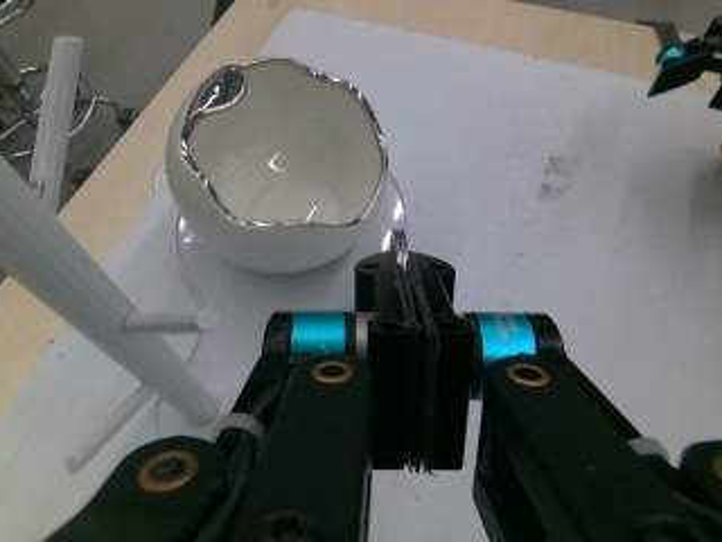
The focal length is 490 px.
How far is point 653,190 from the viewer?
0.384 meters

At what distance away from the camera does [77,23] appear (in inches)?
59.40

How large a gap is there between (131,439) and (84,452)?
27mm

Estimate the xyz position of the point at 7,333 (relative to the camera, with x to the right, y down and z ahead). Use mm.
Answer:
(-250, 44, 340)

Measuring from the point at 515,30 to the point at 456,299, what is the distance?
33.1 cm

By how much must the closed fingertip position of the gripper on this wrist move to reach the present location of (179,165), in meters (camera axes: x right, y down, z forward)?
(-0.104, -0.063, 0.144)

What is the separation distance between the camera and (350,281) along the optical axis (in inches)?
12.83

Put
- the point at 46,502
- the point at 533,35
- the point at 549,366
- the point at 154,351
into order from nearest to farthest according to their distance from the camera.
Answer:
the point at 549,366
the point at 154,351
the point at 46,502
the point at 533,35

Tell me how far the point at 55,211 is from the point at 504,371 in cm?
13.3

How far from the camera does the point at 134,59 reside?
142.1 cm

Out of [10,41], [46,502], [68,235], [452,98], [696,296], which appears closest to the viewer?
[68,235]

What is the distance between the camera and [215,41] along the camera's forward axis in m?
0.496

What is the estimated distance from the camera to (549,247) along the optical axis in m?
0.356

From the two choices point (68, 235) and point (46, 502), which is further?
point (46, 502)

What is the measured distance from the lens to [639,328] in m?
0.325

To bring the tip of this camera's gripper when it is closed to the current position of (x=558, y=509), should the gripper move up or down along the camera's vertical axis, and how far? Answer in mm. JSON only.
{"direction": "down", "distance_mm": 18}

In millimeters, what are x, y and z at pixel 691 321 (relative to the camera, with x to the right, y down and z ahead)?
(220, 34, 328)

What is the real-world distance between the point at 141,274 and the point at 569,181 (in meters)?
0.331

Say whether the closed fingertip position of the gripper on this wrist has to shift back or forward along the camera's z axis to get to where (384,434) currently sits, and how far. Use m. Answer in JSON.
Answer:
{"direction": "back", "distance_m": 0.029}

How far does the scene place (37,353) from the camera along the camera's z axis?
0.332 metres

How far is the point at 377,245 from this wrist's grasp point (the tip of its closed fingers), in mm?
228

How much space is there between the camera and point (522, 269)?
347mm

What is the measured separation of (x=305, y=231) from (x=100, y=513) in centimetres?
21.6

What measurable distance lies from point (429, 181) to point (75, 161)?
1125 millimetres

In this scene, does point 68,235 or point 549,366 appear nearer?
point 549,366

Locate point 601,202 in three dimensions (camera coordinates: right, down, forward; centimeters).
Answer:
(18.4, -5.3, 37.8)

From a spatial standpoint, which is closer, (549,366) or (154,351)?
(549,366)
